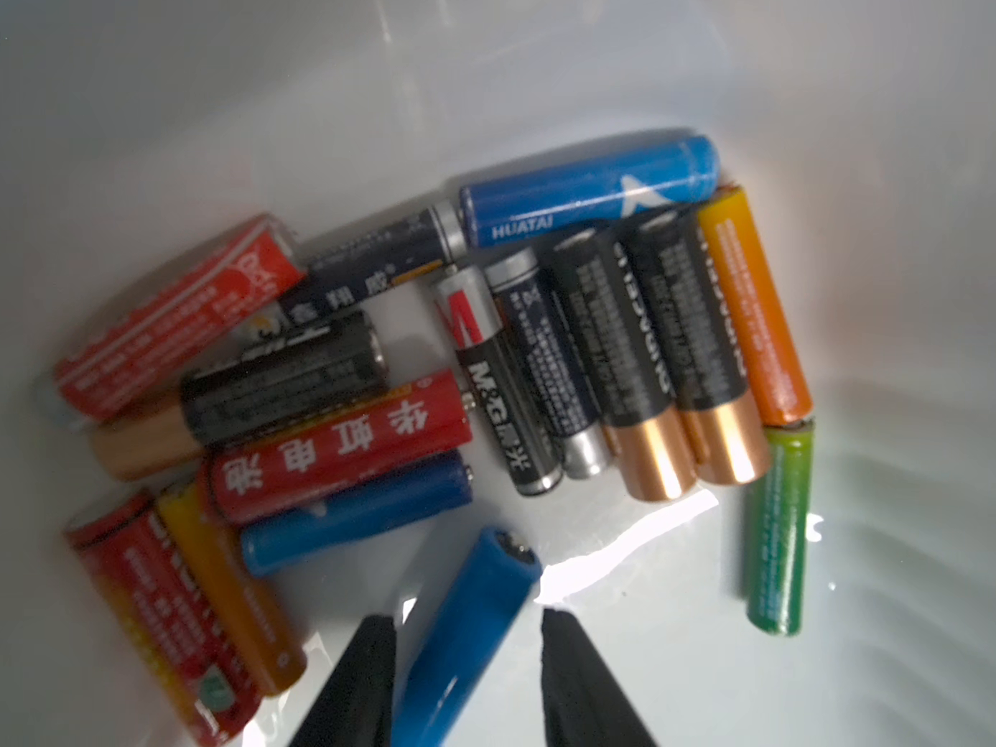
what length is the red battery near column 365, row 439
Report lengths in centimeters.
4.8 cm.
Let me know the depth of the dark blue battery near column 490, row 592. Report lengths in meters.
0.092 m.
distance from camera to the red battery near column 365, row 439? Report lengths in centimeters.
8.5 cm.
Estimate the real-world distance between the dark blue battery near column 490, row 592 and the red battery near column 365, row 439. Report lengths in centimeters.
3.7 cm.
